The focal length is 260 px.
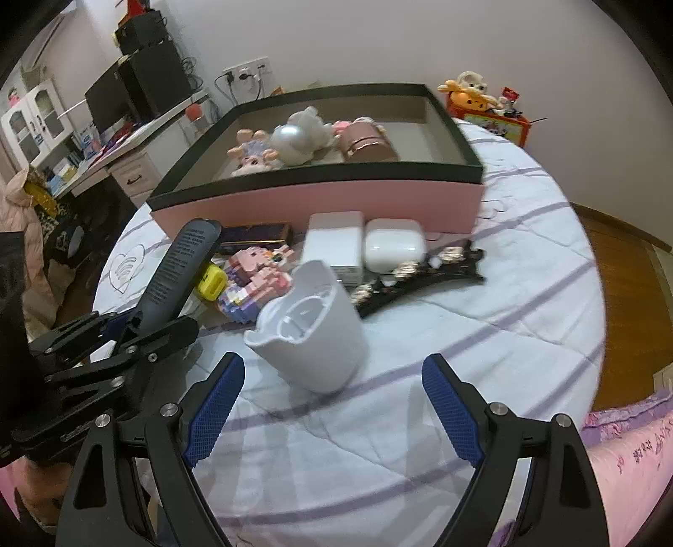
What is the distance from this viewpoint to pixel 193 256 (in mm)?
148

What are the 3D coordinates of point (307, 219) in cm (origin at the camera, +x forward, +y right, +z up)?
(19.4, -1.9, 5.3)

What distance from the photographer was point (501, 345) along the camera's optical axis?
0.128 m

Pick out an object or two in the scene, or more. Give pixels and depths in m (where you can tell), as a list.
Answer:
- dark case [257, 234]: 0.196 m
- rose-gold cylinder [366, 145]: 0.182 m
- black hair clip [421, 274]: 0.148 m
- white plug adapter [311, 333]: 0.105 m
- desk [130, 142]
- white earbud case [393, 246]: 0.162 m

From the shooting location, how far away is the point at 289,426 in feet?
0.410

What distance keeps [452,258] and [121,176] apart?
130.4cm

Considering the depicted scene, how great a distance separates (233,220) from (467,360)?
20.1 cm

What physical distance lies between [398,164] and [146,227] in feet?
0.972

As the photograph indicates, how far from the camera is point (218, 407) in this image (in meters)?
0.083

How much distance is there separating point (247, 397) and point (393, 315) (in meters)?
0.099

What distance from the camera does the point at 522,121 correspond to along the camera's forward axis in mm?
632

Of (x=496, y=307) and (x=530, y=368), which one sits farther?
(x=496, y=307)

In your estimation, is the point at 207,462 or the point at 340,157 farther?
the point at 340,157

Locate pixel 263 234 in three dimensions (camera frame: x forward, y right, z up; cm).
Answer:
(19.5, -5.3, 4.3)

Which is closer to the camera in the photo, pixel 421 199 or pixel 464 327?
pixel 464 327

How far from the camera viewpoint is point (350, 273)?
0.528 ft

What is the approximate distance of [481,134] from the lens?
0.850ft

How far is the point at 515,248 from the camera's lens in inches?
6.40
